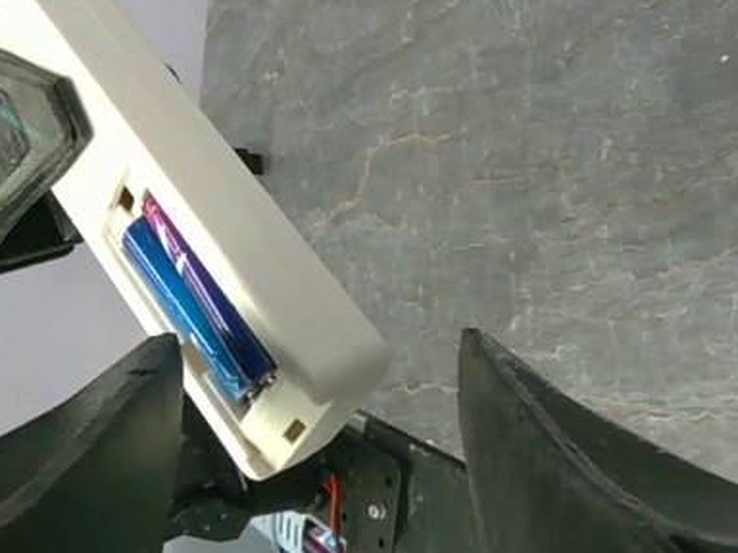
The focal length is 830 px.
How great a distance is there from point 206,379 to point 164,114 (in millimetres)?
52

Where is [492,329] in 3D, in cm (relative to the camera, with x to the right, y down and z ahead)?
(6.7, 2.8, 45.8)

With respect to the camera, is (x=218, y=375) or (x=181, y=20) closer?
(x=218, y=375)

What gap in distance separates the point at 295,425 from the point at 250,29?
1.929 feet

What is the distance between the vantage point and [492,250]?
1.502ft

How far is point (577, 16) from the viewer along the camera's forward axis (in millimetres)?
412

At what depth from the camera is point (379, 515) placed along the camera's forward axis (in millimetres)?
521

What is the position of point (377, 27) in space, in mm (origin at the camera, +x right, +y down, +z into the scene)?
(5, -164, 542)

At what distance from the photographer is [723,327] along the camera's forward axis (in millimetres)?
351

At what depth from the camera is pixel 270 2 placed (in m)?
0.66

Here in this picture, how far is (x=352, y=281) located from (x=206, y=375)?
0.41m

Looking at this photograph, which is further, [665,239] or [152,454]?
[665,239]

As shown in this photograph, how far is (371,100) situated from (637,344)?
9.82 inches

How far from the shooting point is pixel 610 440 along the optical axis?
3.77 inches

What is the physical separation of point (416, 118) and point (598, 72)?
0.14 metres

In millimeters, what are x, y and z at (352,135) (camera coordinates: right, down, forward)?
(-12, -97, 565)

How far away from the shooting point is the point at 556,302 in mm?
422

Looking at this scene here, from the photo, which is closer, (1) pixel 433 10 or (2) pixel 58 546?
(2) pixel 58 546

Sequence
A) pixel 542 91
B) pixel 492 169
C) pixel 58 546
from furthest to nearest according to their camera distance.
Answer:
pixel 492 169 > pixel 542 91 > pixel 58 546

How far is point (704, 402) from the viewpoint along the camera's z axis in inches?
14.13

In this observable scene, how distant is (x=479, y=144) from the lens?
46.7 centimetres

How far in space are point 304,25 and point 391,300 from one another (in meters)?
0.23

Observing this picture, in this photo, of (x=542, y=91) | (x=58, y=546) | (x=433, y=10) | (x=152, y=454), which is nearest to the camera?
(x=58, y=546)
